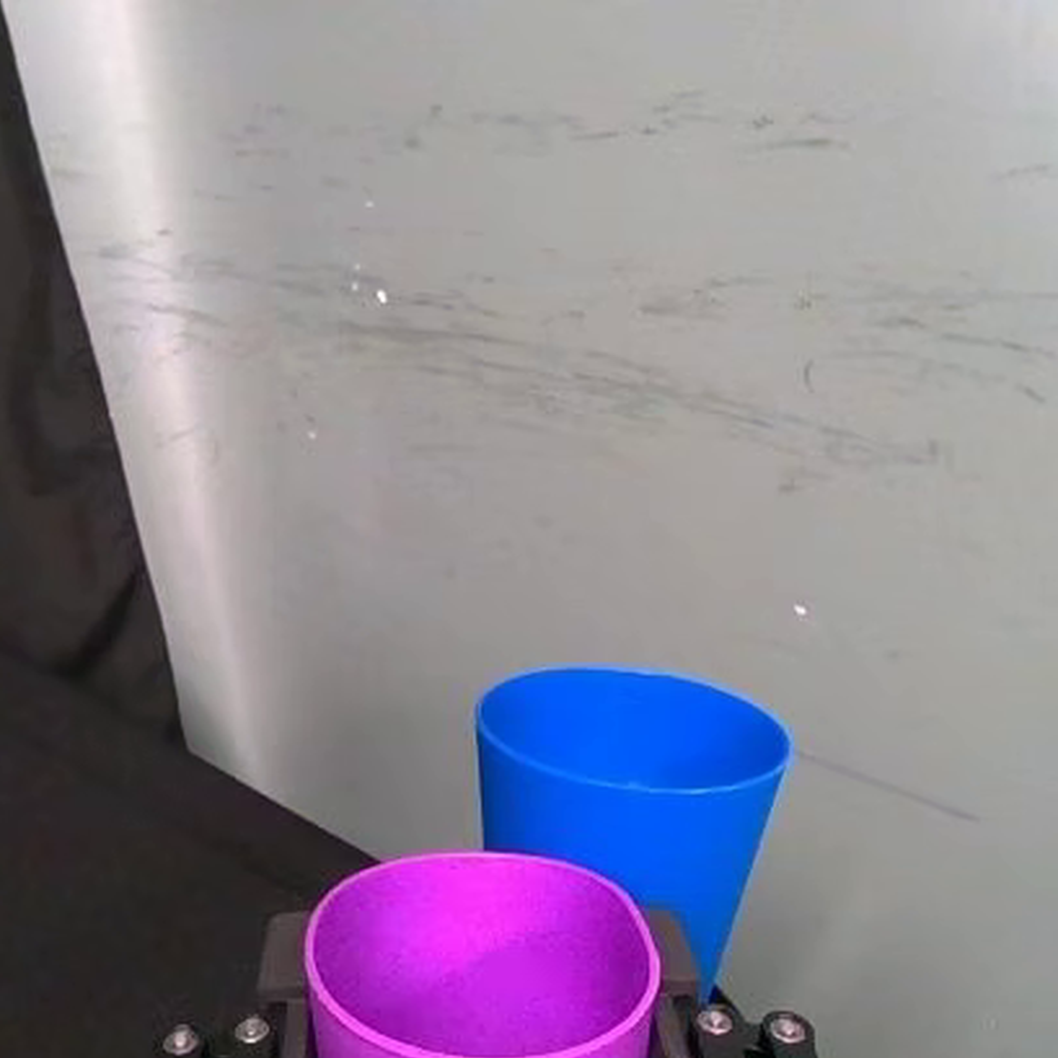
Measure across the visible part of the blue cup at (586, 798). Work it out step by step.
Real size ≈ 5.8 cm
Edge pixels: (480, 763), (753, 855)
Apparent size = √((753 - 480)² + (855 - 763)²) = 288 px
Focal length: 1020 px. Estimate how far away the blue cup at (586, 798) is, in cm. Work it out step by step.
Depth = focal length × real size / apparent size = 1020 × 5.8 / 288 = 20.5 cm
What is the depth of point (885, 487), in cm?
50.7
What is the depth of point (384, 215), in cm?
67.7
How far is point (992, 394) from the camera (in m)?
0.458
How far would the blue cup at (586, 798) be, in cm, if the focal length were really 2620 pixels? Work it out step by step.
Depth = focal length × real size / apparent size = 2620 × 5.8 / 288 = 52.8 cm
